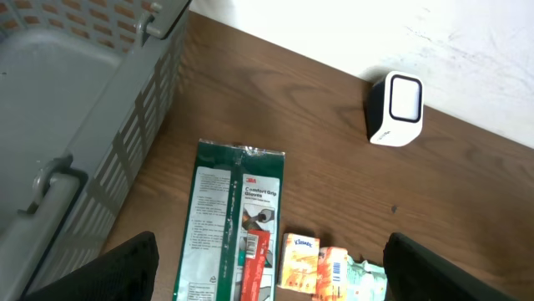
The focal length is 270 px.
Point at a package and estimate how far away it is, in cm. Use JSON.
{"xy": [238, 172], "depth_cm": 42.4}
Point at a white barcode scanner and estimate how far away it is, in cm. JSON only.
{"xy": [394, 105], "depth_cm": 48.9}
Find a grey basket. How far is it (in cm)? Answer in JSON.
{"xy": [92, 51], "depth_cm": 41.1}
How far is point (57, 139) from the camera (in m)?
0.355
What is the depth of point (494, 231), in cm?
54.8
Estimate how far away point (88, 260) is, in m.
0.269
